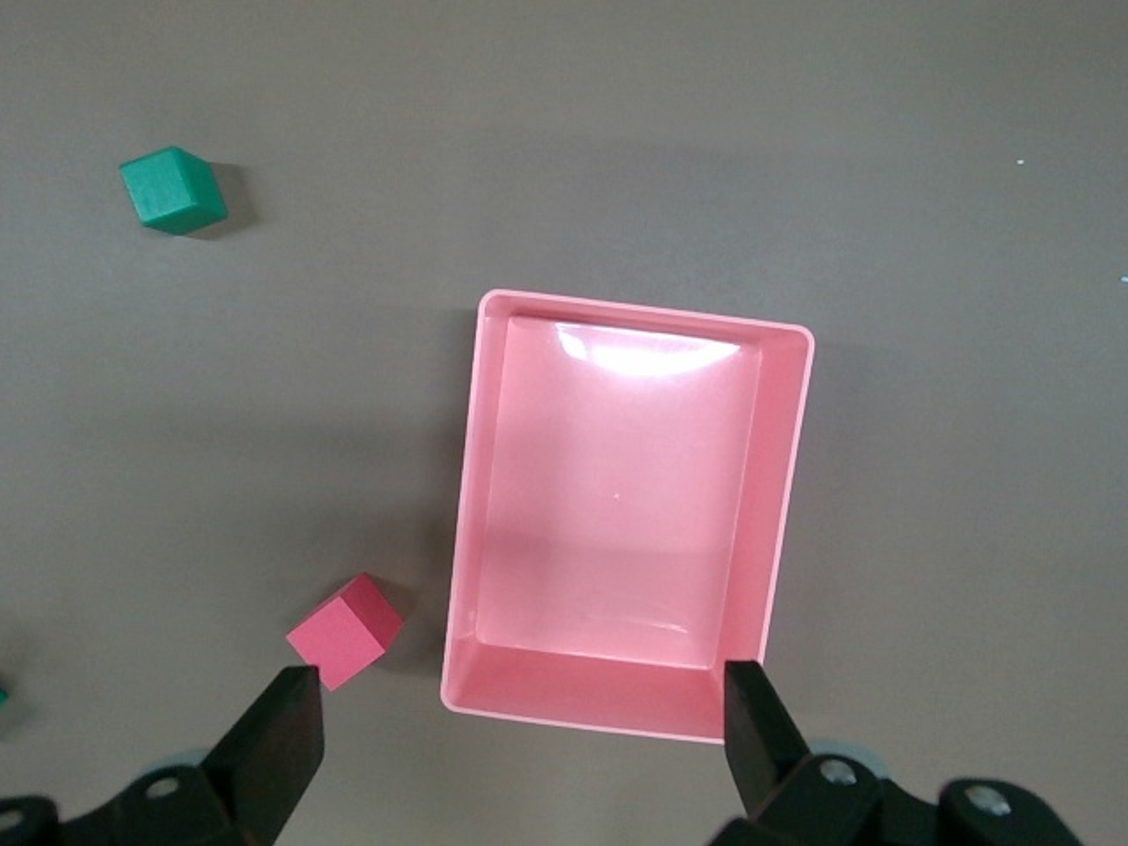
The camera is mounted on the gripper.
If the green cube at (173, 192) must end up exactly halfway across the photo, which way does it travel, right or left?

Right.

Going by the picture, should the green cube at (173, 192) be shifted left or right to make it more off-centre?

Left.

